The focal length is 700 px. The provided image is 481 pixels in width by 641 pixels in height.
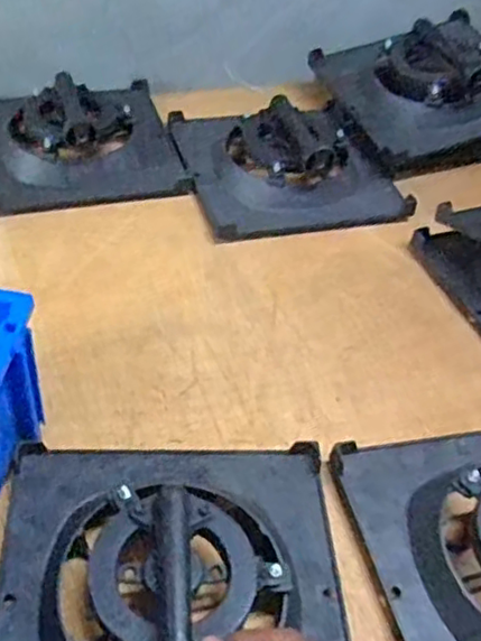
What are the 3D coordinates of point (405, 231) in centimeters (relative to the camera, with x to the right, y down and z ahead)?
(22.8, -12.3, 99.0)

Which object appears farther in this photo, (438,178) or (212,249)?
(438,178)

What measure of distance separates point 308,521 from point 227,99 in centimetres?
72.3

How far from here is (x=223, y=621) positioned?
51.7cm

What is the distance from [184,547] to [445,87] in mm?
816

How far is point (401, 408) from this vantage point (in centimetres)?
78.2

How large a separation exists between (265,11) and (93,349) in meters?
0.686

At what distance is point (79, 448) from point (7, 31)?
0.692 metres

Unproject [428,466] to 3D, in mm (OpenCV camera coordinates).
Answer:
(190, 149, 714)

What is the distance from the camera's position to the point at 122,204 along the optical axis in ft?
3.245

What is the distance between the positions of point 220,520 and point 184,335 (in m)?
0.293

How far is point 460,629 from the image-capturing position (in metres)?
0.593

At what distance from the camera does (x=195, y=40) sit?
1.162 metres

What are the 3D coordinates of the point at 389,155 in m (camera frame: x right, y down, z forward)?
(0.217, -0.242, 1.047)

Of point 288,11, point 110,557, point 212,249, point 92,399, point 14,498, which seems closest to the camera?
point 110,557

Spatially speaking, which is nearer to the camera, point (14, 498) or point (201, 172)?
point (14, 498)

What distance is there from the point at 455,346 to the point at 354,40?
0.612 metres

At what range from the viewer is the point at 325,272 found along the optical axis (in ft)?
3.027

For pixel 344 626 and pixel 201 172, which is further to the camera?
pixel 201 172

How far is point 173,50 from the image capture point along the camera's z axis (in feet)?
3.803

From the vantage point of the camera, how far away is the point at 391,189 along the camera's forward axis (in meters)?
1.027

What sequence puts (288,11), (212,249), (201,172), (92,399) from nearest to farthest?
(92,399), (212,249), (201,172), (288,11)

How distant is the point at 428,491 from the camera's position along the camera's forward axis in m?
0.666
